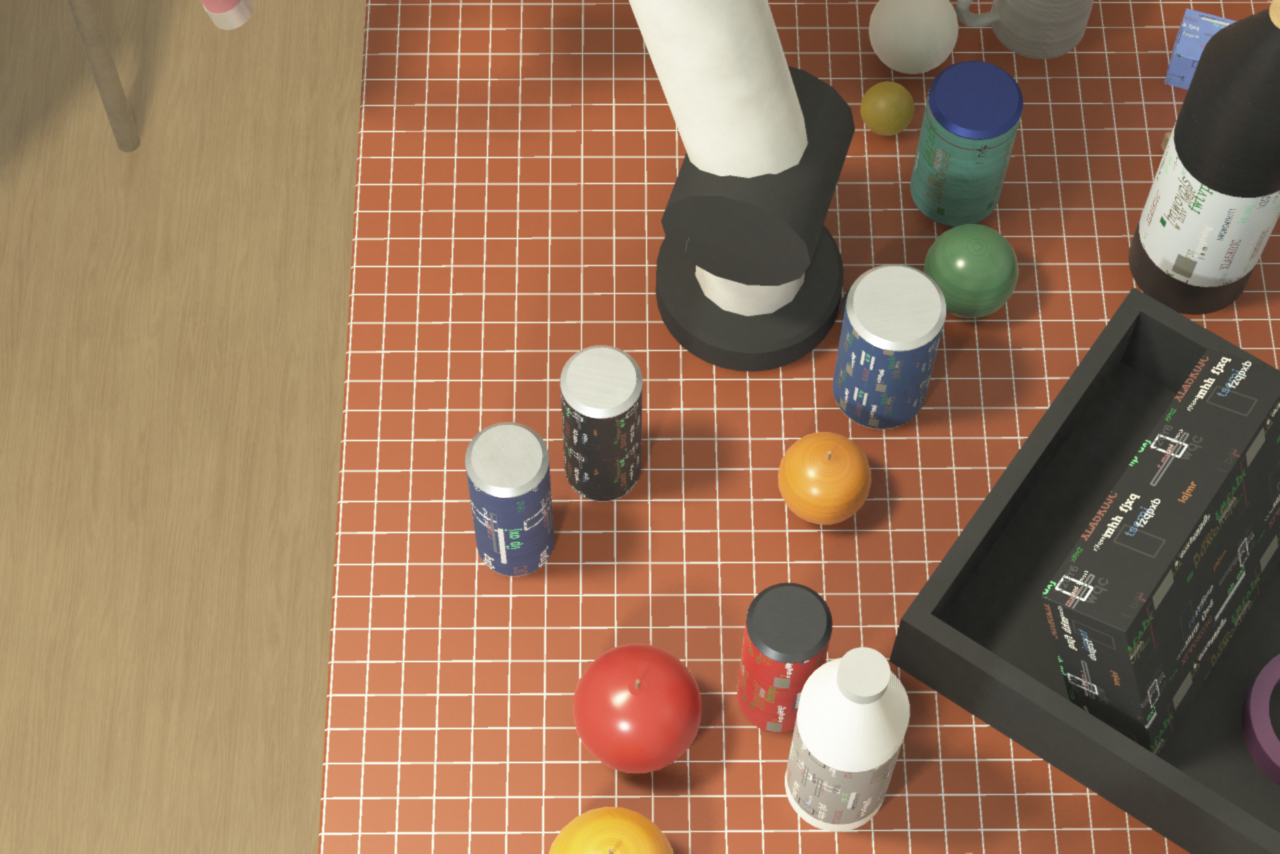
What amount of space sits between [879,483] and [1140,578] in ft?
0.838

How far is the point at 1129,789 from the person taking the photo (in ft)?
4.801

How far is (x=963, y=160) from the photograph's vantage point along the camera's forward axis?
161.5 centimetres

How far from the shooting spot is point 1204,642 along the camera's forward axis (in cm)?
148.7

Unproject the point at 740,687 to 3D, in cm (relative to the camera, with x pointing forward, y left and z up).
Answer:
(149.5, -6.5, -16.8)

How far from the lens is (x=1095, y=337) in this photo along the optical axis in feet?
5.430

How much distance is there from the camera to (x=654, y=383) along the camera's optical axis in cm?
163.5

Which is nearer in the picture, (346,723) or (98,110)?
(346,723)

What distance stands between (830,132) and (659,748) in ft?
1.359

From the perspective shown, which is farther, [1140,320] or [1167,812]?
[1140,320]

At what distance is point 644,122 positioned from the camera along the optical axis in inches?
68.36

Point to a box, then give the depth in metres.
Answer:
(1173,553), 1.395 metres

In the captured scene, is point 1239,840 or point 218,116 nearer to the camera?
point 1239,840

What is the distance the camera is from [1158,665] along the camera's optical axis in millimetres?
1434

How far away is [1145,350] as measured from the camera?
1.612 metres

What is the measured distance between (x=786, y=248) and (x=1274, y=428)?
32.9 cm

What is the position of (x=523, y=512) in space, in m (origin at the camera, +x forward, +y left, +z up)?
(1.475, 0.074, -0.055)

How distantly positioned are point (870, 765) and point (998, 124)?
0.476 meters
